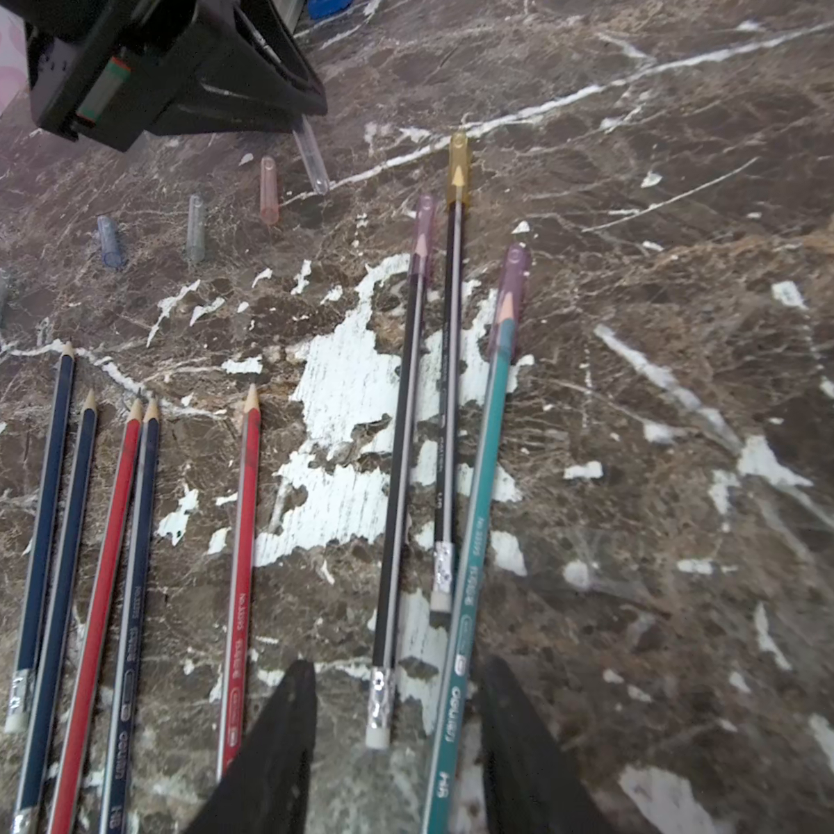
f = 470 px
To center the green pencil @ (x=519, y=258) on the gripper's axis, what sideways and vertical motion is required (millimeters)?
In the gripper's own frame, pointing the fingers straight at the green pencil @ (x=519, y=258) calls for a shift of 49 mm right and 58 mm up.

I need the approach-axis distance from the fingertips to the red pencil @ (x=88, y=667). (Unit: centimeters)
Close to 5.1 cm.

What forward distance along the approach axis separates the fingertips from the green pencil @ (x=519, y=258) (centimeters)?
Close to 13.1 cm.

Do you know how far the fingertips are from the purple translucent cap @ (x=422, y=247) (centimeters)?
16.3 cm from the fingertips.

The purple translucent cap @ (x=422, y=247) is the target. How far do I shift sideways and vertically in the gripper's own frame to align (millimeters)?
It's 12 mm right and 59 mm up in the gripper's frame.

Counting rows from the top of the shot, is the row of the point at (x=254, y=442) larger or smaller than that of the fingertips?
The row number is smaller for the point at (x=254, y=442).

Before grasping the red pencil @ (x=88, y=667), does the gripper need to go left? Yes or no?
yes

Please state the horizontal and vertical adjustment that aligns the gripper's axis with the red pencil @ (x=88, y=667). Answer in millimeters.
To line the gripper up with the red pencil @ (x=88, y=667) in its own frame, it should move 112 mm left and 64 mm down.

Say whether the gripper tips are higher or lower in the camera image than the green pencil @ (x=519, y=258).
In the camera image, the gripper tips appear lower than the green pencil @ (x=519, y=258).

